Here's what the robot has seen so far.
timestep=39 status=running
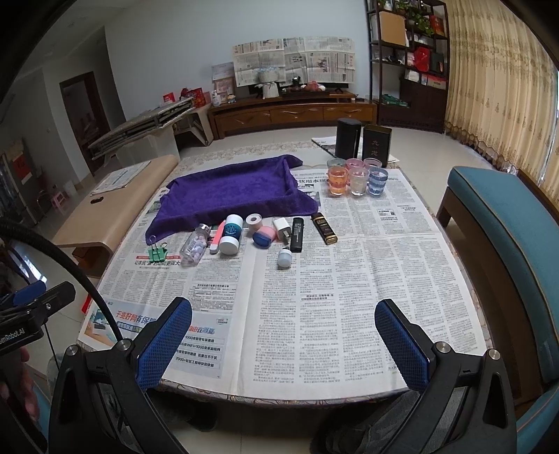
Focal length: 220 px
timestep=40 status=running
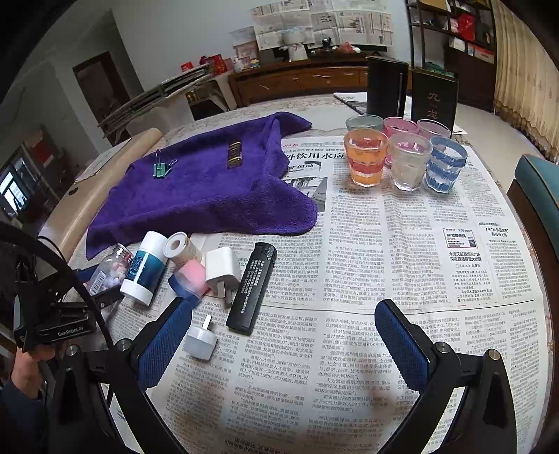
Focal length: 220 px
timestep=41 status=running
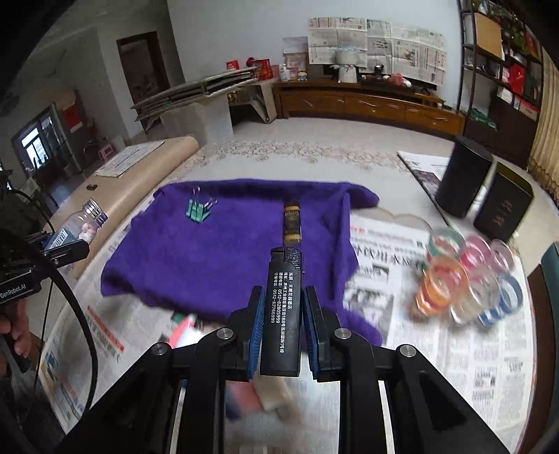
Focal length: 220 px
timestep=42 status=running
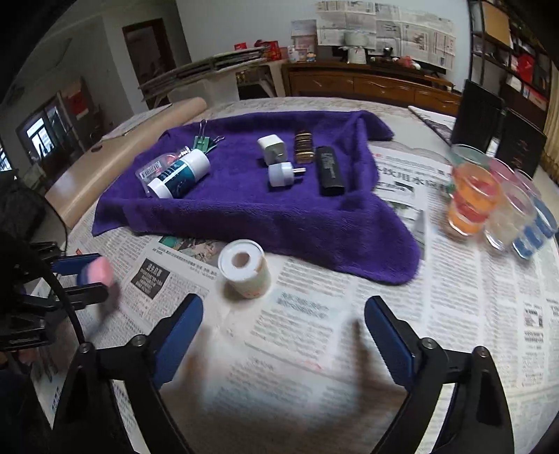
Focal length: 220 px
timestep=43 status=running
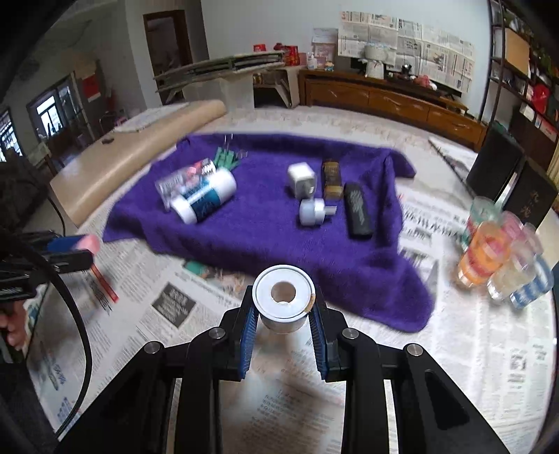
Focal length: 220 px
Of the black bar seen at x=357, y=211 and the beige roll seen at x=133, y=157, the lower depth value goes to the black bar.
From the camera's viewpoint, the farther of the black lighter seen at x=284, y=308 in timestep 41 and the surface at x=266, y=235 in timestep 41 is the surface at x=266, y=235 in timestep 41.
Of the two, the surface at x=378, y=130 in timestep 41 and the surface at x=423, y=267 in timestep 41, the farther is the surface at x=378, y=130 in timestep 41.
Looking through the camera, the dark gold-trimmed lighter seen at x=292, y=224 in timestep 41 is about 28.1 cm away.
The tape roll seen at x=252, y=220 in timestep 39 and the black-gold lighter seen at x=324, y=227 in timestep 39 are 13.7 cm apart.
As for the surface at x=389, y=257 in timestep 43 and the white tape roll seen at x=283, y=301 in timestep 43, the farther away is the surface at x=389, y=257 in timestep 43.
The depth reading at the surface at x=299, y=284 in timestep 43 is 10.5 cm.
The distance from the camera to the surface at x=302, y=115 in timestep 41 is 186.5 cm.
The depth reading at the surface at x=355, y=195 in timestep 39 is 47.5 cm.
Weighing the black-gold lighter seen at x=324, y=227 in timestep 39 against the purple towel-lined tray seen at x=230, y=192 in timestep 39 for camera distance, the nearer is the black-gold lighter.
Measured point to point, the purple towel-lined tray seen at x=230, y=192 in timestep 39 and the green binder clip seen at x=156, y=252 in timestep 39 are 23.7 cm apart.
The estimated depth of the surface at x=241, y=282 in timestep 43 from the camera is 18.3 cm.
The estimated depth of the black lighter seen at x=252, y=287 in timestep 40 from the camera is 16.7 cm.
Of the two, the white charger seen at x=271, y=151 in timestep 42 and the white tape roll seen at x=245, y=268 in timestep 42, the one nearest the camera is the white tape roll.
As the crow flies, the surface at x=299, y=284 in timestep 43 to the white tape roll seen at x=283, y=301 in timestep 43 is 1.3 cm.
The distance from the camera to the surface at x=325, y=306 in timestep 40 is 15.5 cm.
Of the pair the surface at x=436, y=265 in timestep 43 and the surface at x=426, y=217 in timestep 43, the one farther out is the surface at x=426, y=217 in timestep 43.
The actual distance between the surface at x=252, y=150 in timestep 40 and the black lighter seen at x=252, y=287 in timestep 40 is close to 23.0 cm.
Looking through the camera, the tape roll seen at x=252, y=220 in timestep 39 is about 41.0 cm away.
